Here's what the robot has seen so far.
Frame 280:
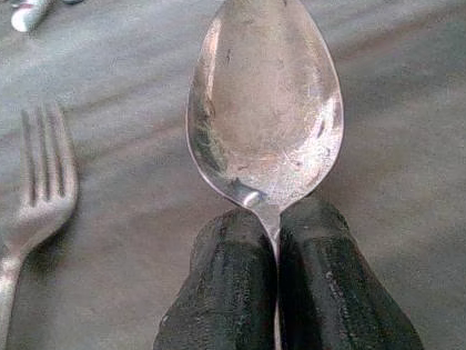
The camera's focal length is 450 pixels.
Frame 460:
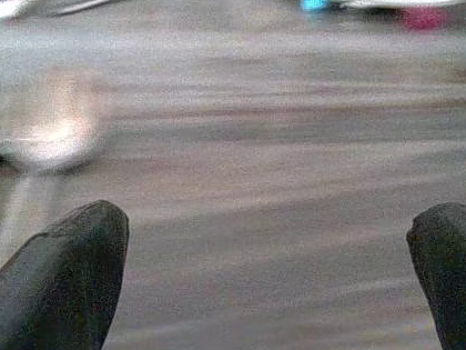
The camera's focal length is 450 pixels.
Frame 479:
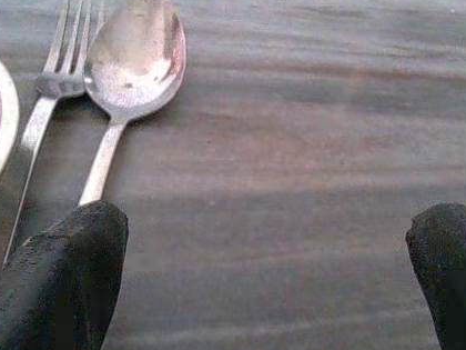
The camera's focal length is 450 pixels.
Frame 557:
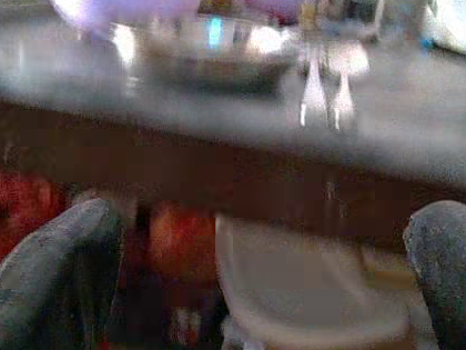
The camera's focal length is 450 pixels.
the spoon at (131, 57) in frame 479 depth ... 17.8cm
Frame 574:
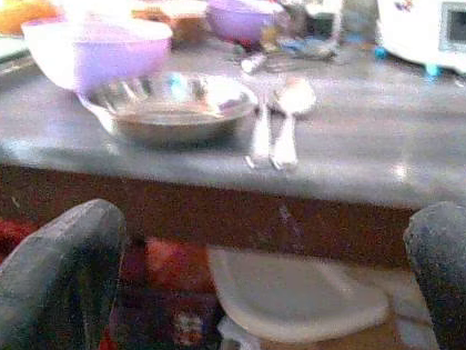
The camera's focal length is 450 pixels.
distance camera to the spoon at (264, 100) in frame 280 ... 11.7cm
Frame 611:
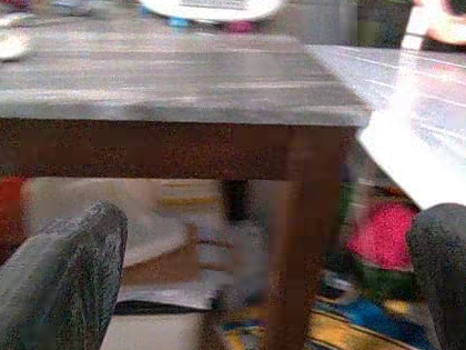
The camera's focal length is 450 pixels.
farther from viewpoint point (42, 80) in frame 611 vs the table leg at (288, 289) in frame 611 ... the table leg at (288, 289) in frame 611
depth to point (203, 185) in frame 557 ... 27.9cm
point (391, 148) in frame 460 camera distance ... 24.8cm
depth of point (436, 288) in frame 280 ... 9.1cm
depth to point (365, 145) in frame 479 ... 18.2cm
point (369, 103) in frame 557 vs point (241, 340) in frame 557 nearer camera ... point (369, 103) in frame 557
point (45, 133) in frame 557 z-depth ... 28.5cm
